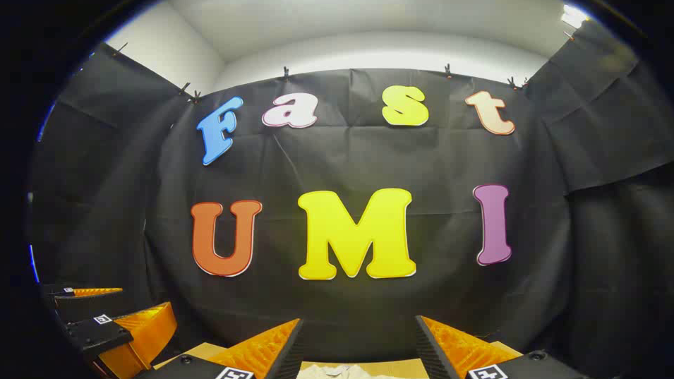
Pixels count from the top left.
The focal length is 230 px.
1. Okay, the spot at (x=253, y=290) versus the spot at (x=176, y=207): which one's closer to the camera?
the spot at (x=253, y=290)
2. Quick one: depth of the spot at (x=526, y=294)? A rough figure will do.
516 millimeters
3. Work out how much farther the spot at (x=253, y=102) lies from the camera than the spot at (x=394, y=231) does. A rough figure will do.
254 millimeters
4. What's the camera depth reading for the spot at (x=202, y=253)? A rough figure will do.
702 millimeters
